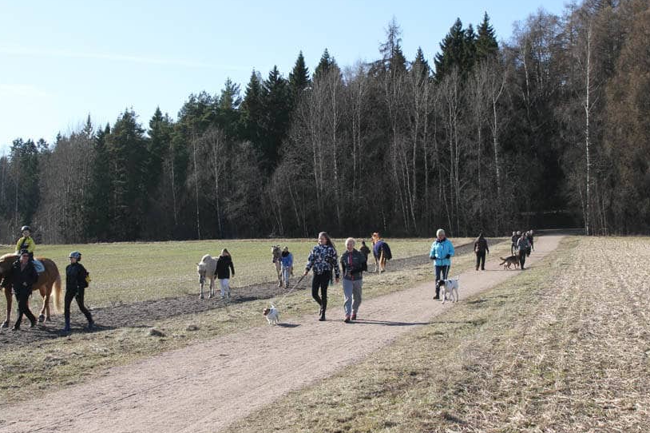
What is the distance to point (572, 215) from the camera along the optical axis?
71.8 m

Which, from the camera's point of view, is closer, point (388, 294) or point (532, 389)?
point (532, 389)

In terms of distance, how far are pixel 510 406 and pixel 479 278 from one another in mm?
18956

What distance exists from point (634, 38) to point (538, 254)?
29015mm

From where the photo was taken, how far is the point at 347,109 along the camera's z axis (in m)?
71.7

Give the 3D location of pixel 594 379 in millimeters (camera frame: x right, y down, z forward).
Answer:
(3528, 2127, 8612)

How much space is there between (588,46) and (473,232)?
20.5 m

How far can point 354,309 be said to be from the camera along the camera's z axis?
1558 cm

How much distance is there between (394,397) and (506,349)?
3.40 metres

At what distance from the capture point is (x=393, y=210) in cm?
7062

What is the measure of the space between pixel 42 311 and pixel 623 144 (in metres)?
53.1

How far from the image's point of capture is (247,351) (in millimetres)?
12141

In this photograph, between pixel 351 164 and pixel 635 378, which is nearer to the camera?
pixel 635 378

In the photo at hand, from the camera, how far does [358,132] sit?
233 feet

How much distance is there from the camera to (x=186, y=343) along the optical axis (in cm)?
1318

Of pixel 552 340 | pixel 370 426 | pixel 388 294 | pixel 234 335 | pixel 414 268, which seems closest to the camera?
pixel 370 426

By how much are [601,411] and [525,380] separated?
151 cm

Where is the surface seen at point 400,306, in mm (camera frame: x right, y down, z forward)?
(2083, 2480, 18113)

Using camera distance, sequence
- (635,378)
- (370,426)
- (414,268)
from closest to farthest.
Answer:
(370,426) < (635,378) < (414,268)

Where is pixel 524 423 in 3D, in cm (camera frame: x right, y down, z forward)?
(208, 215, 685)

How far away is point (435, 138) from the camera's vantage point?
6984cm

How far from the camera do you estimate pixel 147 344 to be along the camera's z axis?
515 inches

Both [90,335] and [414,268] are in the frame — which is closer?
[90,335]
